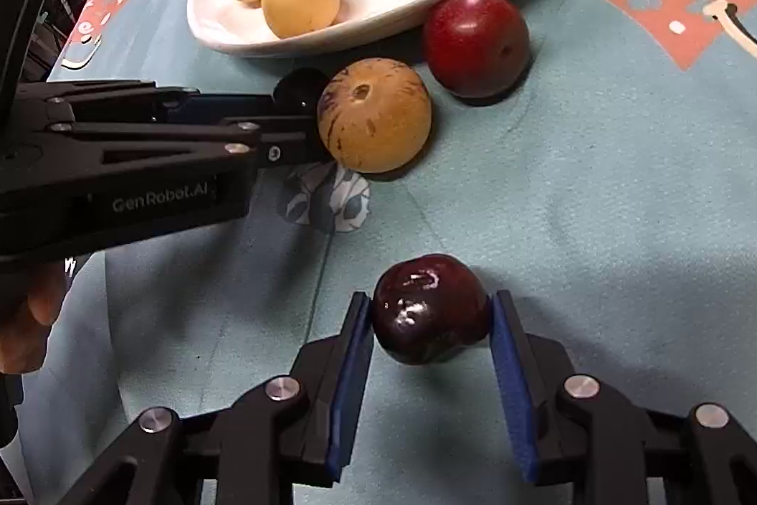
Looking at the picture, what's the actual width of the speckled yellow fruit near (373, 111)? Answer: about 4.0 cm
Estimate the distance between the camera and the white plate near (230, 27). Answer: about 22.3 cm
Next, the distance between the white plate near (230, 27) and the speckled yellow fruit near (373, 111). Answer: about 14.3 cm
